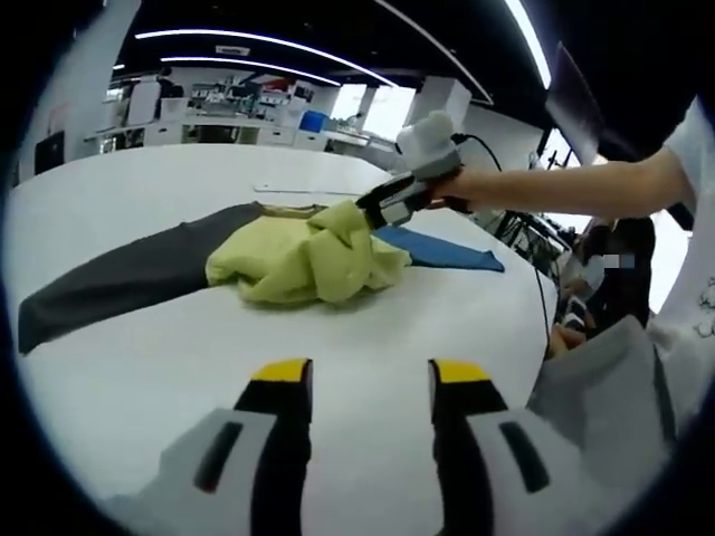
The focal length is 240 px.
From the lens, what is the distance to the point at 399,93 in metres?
5.000

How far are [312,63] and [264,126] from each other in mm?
5077

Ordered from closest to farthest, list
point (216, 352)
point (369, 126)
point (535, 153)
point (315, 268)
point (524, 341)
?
point (216, 352) < point (315, 268) < point (524, 341) < point (535, 153) < point (369, 126)

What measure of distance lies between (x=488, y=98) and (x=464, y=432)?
568.7cm

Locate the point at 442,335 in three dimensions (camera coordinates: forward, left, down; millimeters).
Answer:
(268, -92, 91)

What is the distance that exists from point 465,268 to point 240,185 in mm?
517

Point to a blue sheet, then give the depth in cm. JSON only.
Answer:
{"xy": [447, 248], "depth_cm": 50.9}

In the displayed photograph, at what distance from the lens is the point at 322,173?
28.23 inches

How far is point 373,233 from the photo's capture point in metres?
0.447

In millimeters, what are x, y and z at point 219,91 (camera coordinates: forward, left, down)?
(3755, 3637, -4179)

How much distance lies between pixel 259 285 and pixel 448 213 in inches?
29.35

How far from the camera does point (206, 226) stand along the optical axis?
28.5 cm

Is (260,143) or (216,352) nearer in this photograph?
(216,352)

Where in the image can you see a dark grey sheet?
(112, 279)

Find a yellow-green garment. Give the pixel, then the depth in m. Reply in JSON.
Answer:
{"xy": [304, 256], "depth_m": 0.233}

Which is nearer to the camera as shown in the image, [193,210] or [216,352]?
[216,352]

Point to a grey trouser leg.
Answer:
(603, 402)

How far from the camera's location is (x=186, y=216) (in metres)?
0.293

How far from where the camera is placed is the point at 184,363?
0.134 metres

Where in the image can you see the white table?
[168,369]

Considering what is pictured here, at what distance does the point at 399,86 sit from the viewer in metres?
4.981

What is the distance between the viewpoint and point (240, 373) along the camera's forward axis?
0.500 feet
